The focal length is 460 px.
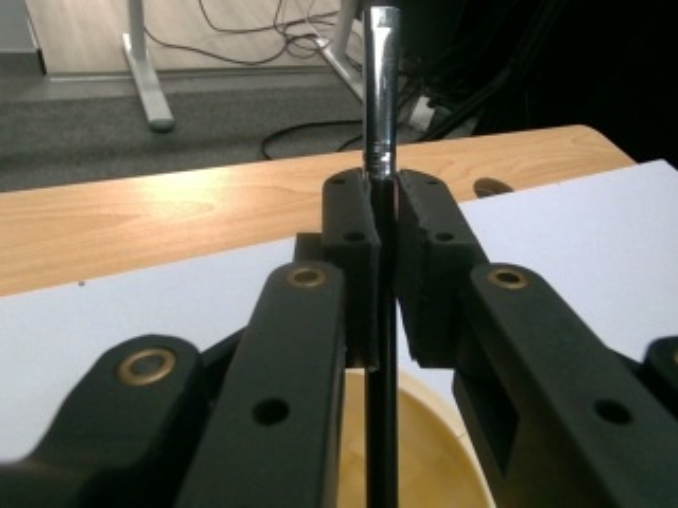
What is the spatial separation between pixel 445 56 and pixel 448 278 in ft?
5.954

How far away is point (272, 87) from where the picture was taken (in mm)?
1734

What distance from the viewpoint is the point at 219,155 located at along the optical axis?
55.16 inches

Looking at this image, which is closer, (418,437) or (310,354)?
(310,354)

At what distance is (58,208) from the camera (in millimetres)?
305

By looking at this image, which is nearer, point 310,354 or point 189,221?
point 310,354

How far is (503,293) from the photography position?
7.4cm

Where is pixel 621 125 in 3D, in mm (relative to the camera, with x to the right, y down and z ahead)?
(748, -339, 1184)

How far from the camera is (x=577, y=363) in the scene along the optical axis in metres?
0.060

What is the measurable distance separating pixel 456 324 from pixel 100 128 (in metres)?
1.500

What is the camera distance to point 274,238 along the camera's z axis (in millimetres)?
331

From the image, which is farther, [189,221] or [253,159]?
[253,159]

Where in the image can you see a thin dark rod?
[386, 318]

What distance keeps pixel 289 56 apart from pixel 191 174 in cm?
174.0

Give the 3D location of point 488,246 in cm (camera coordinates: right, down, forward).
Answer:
(11.4, -0.6, 34.6)

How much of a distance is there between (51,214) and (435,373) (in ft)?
0.855

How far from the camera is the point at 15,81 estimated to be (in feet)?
4.587

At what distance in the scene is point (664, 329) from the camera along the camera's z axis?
0.331m
